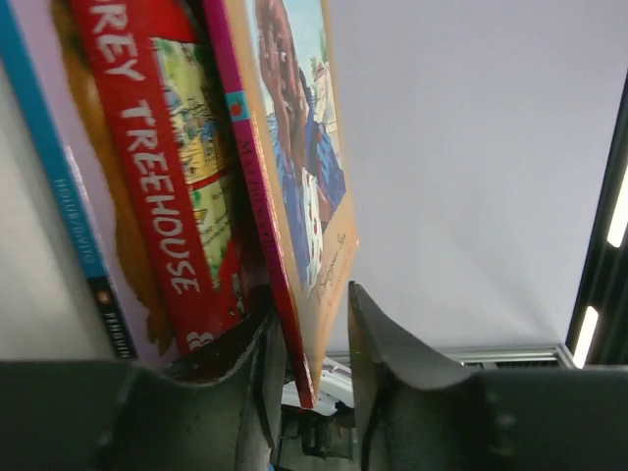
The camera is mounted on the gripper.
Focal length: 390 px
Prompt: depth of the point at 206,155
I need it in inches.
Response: About 3.6 in.

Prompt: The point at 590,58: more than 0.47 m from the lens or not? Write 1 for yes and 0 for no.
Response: 1

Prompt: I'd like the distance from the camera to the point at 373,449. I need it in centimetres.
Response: It's 7.1 cm away.

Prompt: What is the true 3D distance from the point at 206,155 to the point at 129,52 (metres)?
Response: They're about 0.026 m apart.

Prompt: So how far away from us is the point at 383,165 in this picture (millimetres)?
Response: I'd say 844 mm.

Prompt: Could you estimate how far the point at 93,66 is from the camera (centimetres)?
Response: Its depth is about 7.6 cm.

